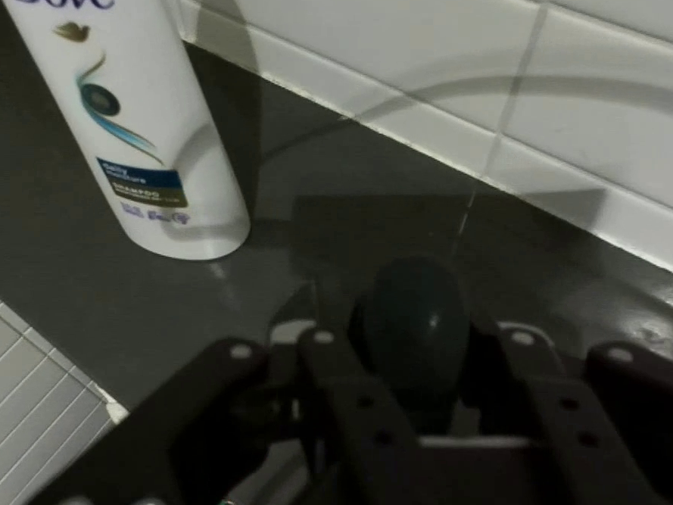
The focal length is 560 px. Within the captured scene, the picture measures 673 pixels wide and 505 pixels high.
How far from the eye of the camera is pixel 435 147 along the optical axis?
0.334 metres

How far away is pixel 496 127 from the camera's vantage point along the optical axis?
0.295m

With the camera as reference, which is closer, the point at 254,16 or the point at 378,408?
the point at 378,408

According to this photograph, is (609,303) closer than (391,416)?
No

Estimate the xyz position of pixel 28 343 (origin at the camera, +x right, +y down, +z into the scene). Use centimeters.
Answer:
(-45.3, 13.4, 78.2)

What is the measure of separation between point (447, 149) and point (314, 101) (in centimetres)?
9.7

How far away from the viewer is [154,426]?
3.64 inches

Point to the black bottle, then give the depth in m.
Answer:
(419,318), 0.135 m

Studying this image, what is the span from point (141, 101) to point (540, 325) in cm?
21.2

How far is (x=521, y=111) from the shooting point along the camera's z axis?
0.279 m

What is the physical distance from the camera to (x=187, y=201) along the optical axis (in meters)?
0.259

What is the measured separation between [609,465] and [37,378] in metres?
0.937

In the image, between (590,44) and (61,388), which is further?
(61,388)

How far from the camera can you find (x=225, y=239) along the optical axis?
0.294m

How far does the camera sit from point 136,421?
3.69 inches

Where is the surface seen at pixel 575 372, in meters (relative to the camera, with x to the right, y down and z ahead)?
(0.051, 0.026, 0.125)

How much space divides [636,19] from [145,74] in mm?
184

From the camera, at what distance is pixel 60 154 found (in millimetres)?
345
